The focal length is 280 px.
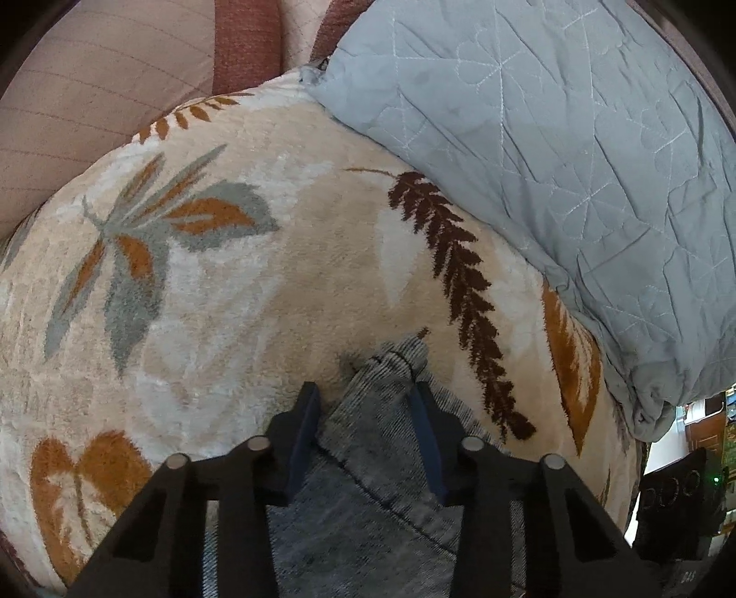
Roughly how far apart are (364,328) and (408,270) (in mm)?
49

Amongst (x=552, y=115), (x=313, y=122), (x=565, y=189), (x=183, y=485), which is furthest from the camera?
(x=313, y=122)

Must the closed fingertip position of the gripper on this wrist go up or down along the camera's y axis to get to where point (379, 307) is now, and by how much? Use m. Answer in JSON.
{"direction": "up", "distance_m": 0.040}

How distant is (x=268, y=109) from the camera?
197 mm

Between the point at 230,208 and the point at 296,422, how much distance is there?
0.126 m

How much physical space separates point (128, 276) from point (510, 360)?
0.233 m

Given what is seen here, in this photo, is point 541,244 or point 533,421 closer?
point 533,421

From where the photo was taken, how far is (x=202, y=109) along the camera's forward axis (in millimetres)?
174

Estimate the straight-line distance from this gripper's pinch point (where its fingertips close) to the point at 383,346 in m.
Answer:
0.025

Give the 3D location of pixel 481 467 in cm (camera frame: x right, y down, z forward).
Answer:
(3.2, 4.1, 6.5)

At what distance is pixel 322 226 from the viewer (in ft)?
0.522

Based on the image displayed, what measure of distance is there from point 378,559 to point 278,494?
0.224ft

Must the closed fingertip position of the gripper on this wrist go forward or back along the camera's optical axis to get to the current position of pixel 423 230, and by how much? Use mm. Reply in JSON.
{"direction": "forward", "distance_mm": 55}

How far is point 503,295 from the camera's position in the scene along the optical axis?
0.189 metres

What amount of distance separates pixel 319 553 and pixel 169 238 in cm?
17.0

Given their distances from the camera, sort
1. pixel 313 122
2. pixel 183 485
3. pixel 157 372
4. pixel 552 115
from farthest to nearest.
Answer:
pixel 313 122 > pixel 552 115 > pixel 157 372 > pixel 183 485

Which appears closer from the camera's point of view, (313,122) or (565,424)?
(565,424)

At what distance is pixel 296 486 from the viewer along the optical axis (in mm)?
70

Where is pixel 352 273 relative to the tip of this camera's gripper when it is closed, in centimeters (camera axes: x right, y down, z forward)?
(-0.6, -5.9, 2.2)

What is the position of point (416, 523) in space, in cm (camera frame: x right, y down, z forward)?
(2.3, 9.0, 9.8)

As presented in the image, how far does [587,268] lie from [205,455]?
0.309m

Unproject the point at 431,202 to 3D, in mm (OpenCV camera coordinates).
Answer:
(53, -89, 202)

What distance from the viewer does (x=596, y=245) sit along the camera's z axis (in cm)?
18.2

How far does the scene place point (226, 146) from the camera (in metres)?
0.166

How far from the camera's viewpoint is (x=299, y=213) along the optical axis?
0.158 meters

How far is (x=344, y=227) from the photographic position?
164mm
